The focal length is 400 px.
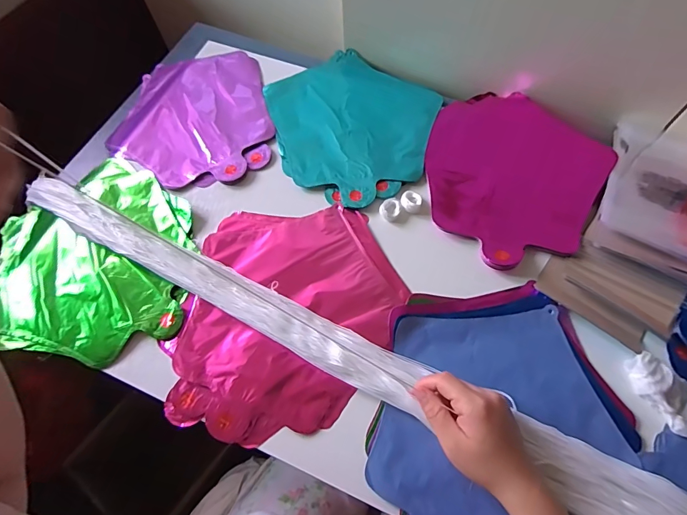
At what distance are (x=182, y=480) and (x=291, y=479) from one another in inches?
17.63

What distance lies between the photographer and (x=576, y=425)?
384 millimetres

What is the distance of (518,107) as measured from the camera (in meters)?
0.54

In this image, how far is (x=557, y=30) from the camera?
58.4 cm

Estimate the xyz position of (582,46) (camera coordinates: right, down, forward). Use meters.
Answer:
(0.342, -0.302, 0.577)

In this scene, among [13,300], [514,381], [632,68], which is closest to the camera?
[514,381]

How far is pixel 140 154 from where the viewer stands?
539 mm

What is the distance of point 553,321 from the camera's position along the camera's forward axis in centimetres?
42.3

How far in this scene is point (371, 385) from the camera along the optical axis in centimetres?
39.4

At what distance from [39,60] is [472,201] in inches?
37.42

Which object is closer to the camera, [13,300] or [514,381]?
[514,381]

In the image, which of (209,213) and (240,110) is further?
(240,110)

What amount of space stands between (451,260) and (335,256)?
132 mm

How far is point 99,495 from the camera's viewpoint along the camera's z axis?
2.590 feet

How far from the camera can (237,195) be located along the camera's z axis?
51.1 centimetres

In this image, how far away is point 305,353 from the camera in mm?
405

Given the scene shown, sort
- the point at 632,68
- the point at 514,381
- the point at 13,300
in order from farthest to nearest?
the point at 632,68 > the point at 13,300 > the point at 514,381

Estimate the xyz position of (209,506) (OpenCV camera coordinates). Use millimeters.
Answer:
(-214, 398, 645)

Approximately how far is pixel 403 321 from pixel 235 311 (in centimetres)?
17.7

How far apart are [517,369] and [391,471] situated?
159 mm

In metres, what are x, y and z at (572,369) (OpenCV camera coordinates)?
(0.231, 0.112, 0.406)

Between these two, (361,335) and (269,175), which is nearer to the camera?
(361,335)

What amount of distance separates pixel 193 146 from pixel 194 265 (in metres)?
0.19
